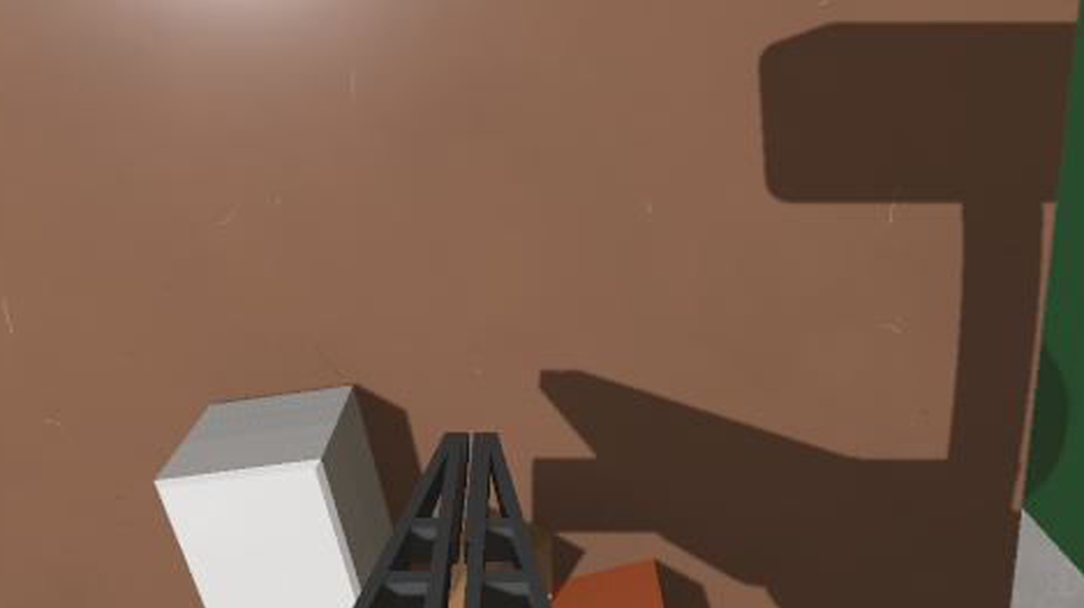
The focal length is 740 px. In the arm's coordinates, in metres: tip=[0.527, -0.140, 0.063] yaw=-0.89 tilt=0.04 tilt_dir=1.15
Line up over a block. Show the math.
Block: pixel (280, 539)
Spot straight below the gripper: (484, 341)
Gap right in the image: about -0.046 m
Gap up in the image: about -0.033 m
Image right, in the arm's axes = (cos(yaw), sin(yaw)) = (cos(-0.89), sin(-0.89)) = (0.629, -0.777)
Image up, in the arm's axes = (-sin(yaw), cos(yaw)) = (0.777, 0.629)
Move = gap right * image right + gap up * image up = -0.046 * (0.629, -0.777) + (-0.033) * (0.777, 0.629) = (-0.055, 0.015) m
New position = tip + move = (0.527, -0.140) + (-0.055, 0.015) = (0.472, -0.125) m
Distance to move = sqrt((-0.055)^2 + 0.015^2) = 0.057 m
Lined up already (within 0.02 m)? 0.057 >= 0.02, so no
